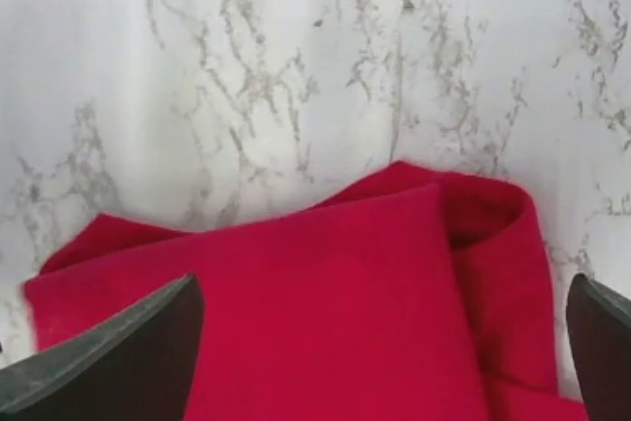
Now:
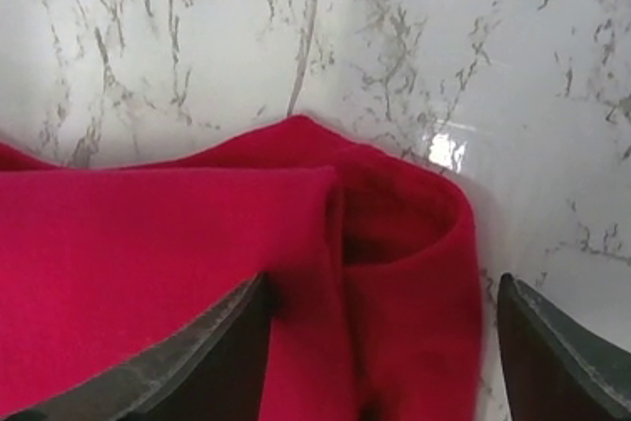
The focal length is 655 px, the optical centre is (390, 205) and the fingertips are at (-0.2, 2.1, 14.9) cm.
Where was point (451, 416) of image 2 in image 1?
[542, 343]
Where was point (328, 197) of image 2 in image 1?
[439, 203]
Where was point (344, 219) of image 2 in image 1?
[446, 220]
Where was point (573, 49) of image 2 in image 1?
[579, 88]
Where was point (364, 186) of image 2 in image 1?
[457, 196]
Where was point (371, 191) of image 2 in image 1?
[462, 199]
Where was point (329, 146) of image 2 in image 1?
[425, 176]
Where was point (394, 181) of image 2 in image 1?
[476, 190]
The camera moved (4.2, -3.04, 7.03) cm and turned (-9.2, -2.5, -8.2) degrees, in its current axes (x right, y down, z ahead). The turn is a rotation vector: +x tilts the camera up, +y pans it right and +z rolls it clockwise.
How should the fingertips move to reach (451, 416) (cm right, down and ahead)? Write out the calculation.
Same point in image 1: (542, 343)
Lens distortion: small
Without the rotation = (542, 343) rotated by (9.2, 2.5, 8.2) degrees = (555, 259)
Shift in y = 259 - 416 = -157 px
Pixels from centre = 259 - 205 = 54 px
Depth = (focal length * move down - pixels from centre * move ahead) / shift = (655 * (-3.04) - 54 * 7.03) / (-157) = (-1991.2 - 379.62) / (-157) = -2370.82 / (-157) = 15.1 cm
Right of the camera = (x - centre x) * depth / focal length = (451 - 390) * 15.1 / 655 = 1.4 cm
Down from the camera = (y - centre y) * depth / focal length = (416 - 205) * 15.1 / 655 = 4.9 cm
Offset = (right, down, depth) - fingertips = (1.4, 4.9, 15.1) - (-0.2, 2.1, 14.9) = (1.6, 2.8, 0.2) cm
If I closed now, would that point be between the fingertips? no
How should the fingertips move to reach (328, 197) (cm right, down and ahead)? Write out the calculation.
Same point in image 1: (439, 203)
Lens distortion: small
Without the rotation = (439, 203) rotated by (9.2, 2.5, 8.2) degrees = (476, 106)
Shift in x = 476 - 328 = 148 px
Pixels from centre = 476 - 390 = 86 px
Depth = (focal length * move right - pixels from centre * move ahead) / shift = (655 * 4.2 - 86 * 7.03) / 148 = (2751 - 604.58) / 148 = 2146.42 / 148 = 14.5 cm
Right of the camera = (x - centre x) * depth / focal length = (328 - 390) * 14.5 / 655 = -1.4 cm
Down from the camera = (y - centre y) * depth / focal length = (197 - 205) * 14.5 / 655 = -0.2 cm
Offset = (right, down, depth) - fingertips = (-1.4, -0.2, 14.5) - (-0.2, 2.1, 14.9) = (-1.2, -2.3, -0.4) cm
If I closed now, would that point be between the fingertips? maybe
